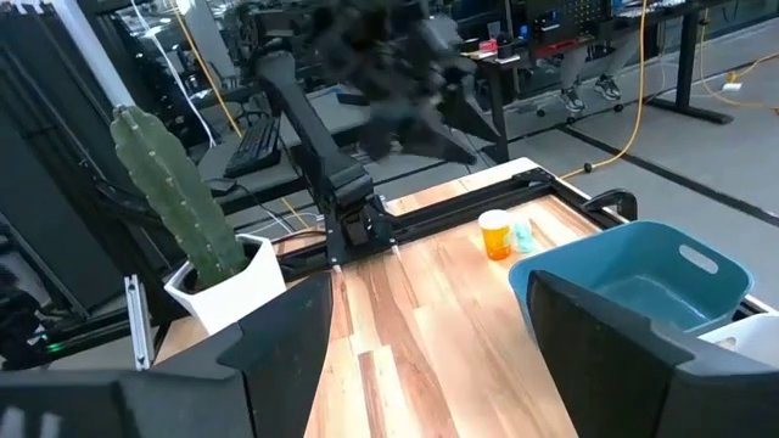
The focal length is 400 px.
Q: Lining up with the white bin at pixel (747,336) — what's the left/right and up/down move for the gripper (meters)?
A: Right by 0.286 m / down by 0.153 m.
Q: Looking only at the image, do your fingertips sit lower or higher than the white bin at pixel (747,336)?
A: Higher.
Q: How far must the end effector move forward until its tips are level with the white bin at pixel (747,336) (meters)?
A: 0.179 m.
